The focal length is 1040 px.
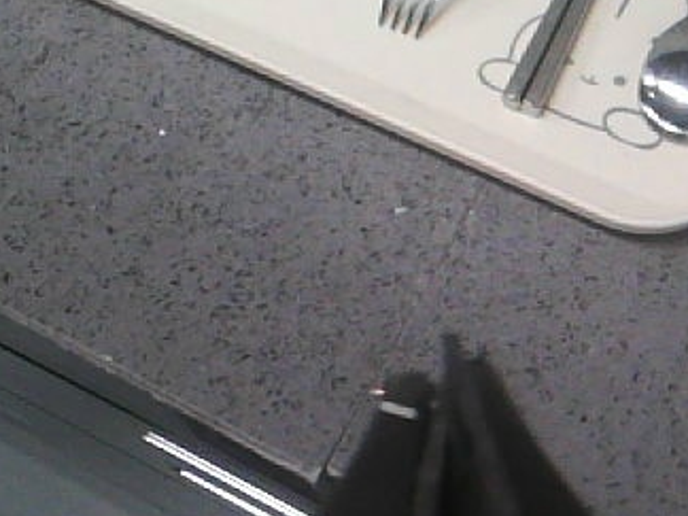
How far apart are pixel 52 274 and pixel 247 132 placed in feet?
0.255

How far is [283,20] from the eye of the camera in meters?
0.377

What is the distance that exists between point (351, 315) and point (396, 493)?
240 millimetres

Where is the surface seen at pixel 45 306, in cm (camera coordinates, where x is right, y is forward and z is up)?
(-9.3, 34.0, -1.5)

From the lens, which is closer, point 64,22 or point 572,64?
point 572,64

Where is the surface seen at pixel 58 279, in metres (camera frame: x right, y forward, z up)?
(-0.090, 0.343, -0.006)

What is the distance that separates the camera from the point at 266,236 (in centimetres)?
34.3

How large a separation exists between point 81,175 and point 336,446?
12.9 cm

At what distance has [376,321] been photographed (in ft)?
1.071

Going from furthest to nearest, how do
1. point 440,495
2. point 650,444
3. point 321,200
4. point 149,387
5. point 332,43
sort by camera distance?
point 332,43, point 321,200, point 149,387, point 650,444, point 440,495

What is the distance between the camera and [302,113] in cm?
36.2

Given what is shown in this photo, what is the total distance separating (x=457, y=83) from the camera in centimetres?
35.9

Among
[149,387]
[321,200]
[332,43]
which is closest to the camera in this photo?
[149,387]

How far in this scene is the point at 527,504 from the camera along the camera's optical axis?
85mm

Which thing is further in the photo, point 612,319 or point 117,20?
point 117,20

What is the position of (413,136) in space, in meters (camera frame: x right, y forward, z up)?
(0.023, 0.348, 0.040)

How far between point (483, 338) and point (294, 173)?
3.37 inches

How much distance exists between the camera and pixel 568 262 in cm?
32.8

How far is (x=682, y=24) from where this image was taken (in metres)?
0.349

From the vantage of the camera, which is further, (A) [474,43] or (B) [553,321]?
(A) [474,43]

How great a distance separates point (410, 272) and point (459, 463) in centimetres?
24.0

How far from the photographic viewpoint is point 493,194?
0.342 metres

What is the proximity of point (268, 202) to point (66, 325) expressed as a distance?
7.3 cm
